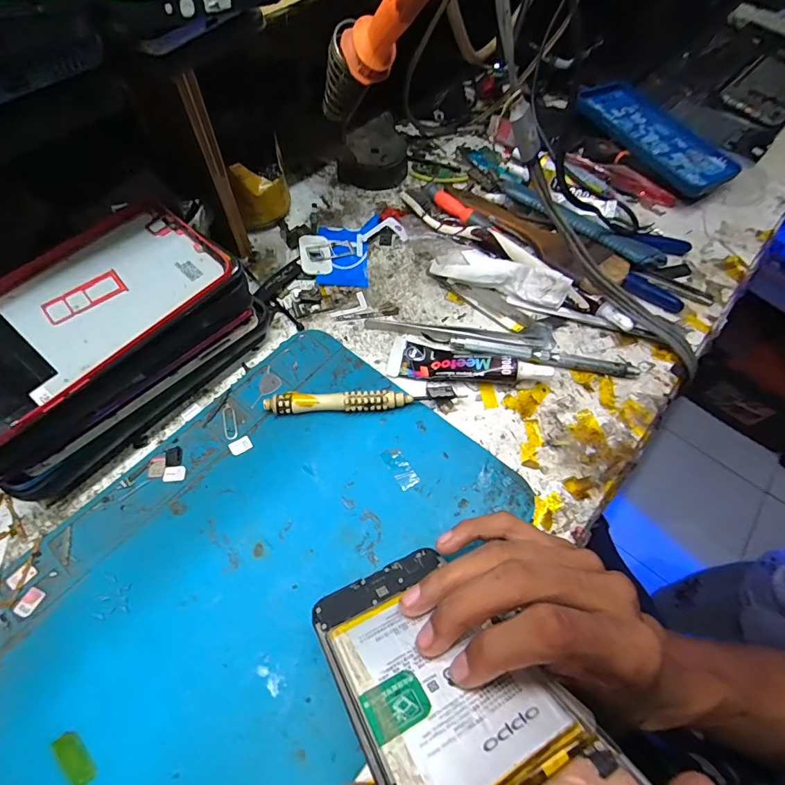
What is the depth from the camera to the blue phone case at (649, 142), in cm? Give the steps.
Opposite edges: (585, 87), (716, 188)
Physical size across the view ≈ 16.1 cm
Apparent size = √((716 − 585)² + (188 − 87)²) = 165 px
Focal length ≈ 420 px
Distance = focal length × physical size ÷ apparent size = 420 × 16.1 ÷ 165 = 41.0 cm
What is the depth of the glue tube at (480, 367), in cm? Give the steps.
Opposite edges: (388, 355), (553, 375)
Physical size across the view ≈ 11.4 cm
Apparent size = √((553 − 388)² + (375 − 355)²) = 166 px
Distance = focal length × physical size ÷ apparent size = 420 × 11.4 ÷ 166 = 28.8 cm
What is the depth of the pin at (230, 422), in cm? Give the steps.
Opposite edges: (227, 402), (232, 441)
Physical size across the view ≈ 2.5 cm
Apparent size = √((232 − 227)² + (441 − 402)²) = 39 px
Distance = focal length × physical size ÷ apparent size = 420 × 2.5 ÷ 39 = 26.9 cm
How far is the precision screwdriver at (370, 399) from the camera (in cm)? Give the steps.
Opposite edges: (262, 404), (455, 397)
Physical size across the view ≈ 12.5 cm
Apparent size = √((455 − 262)² + (404 − 397)²) = 193 px
Distance = focal length × physical size ÷ apparent size = 420 × 12.5 ÷ 193 = 27.2 cm
